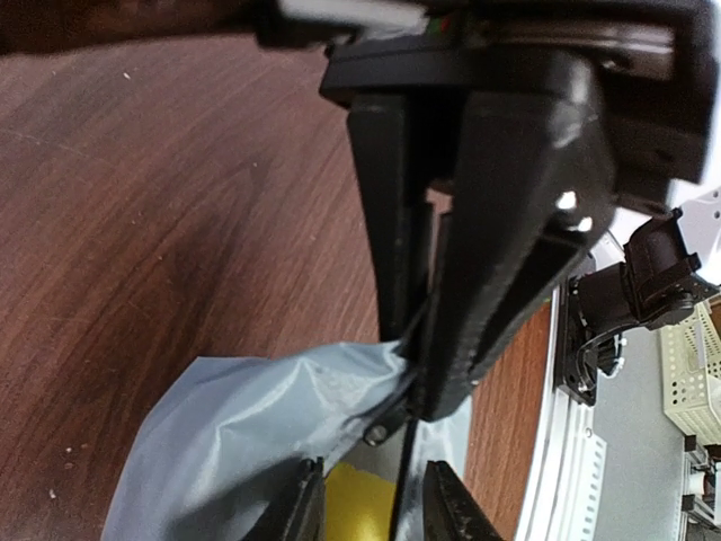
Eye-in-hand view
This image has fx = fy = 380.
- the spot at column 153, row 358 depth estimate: 14.7 cm
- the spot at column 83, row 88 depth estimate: 16.1 cm
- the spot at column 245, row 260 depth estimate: 18.8 cm
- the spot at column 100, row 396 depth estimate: 12.9 cm
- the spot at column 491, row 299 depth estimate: 7.3 cm
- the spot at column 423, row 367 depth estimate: 8.8 cm
